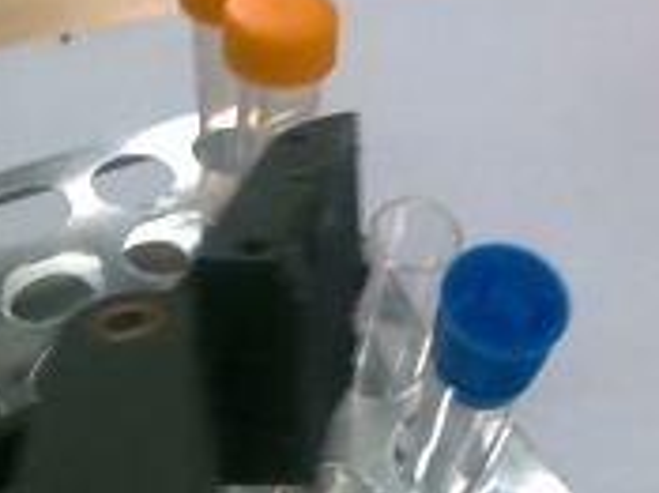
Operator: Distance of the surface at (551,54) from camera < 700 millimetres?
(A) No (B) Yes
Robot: B
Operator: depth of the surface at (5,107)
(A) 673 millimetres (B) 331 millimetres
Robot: B
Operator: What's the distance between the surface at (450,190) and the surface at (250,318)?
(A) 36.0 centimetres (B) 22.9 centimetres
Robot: B
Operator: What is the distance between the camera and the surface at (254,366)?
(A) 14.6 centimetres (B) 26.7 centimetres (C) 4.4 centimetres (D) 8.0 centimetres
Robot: D
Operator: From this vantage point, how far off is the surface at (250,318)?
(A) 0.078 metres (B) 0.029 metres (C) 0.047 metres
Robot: A
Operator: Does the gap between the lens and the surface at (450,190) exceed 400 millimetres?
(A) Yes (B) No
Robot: B
